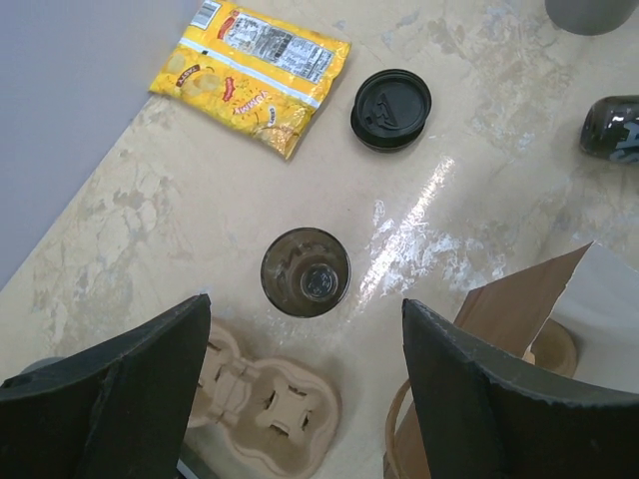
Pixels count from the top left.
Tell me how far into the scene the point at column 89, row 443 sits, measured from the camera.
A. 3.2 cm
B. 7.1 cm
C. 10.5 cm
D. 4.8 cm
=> B
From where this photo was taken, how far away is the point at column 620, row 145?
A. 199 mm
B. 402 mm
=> B
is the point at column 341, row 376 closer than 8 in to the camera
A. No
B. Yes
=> A
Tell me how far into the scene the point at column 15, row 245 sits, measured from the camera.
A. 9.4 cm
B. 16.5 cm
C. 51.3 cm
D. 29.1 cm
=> C
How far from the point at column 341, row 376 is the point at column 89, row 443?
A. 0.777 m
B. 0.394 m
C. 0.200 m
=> B
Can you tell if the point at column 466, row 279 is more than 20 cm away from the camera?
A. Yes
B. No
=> A
